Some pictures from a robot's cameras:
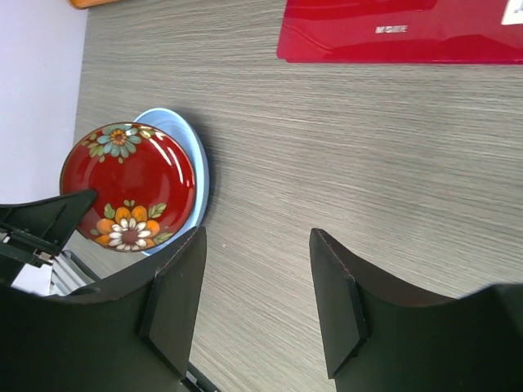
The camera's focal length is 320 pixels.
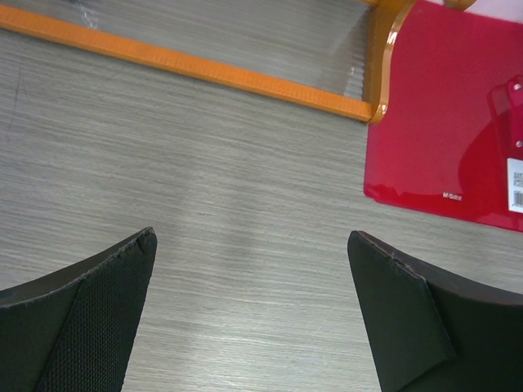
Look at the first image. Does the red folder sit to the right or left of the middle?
right
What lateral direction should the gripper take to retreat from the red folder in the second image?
left
